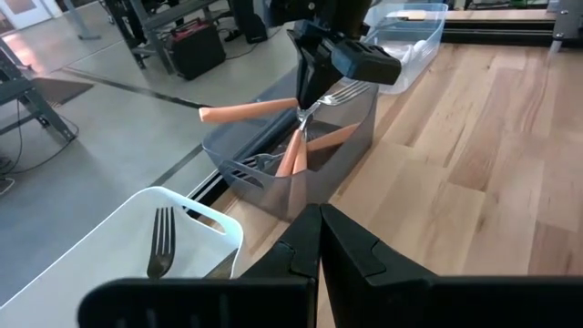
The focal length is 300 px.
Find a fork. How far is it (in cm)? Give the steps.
Pixel: (162, 251)
Edge pixels: (152, 241), (175, 245)
Apparent size = sqrt((175 - 152)^2 + (245 - 241)^2) = 23 px
Actual size: about 2.4 cm
Distance = focal length * actual size / apparent size = 300 * 2.4 / 23 = 31.3 cm
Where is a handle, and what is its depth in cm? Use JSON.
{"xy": [233, 113], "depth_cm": 29.7}
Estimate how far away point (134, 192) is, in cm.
176.0
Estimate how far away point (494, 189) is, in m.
0.310
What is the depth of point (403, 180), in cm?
34.4
